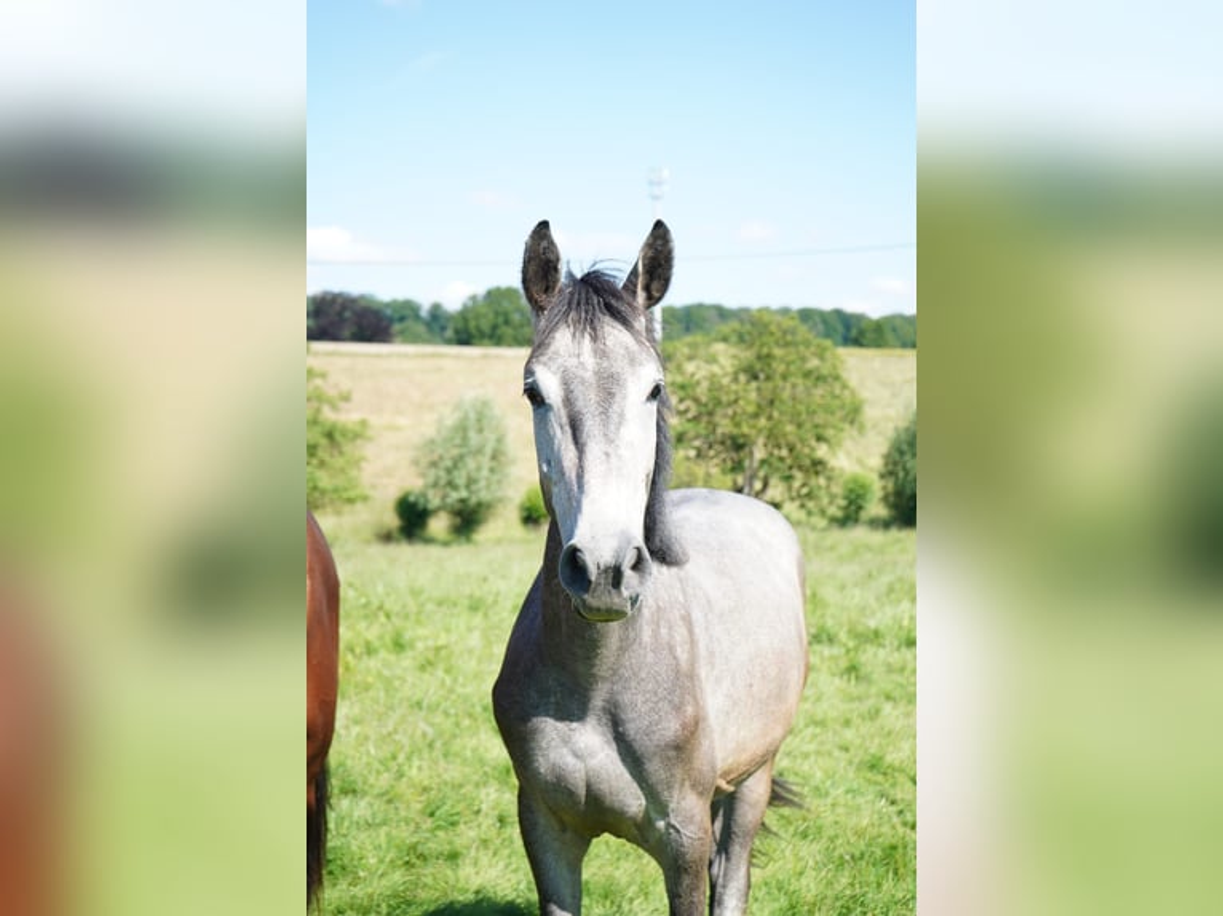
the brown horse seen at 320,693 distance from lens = 12.4 ft
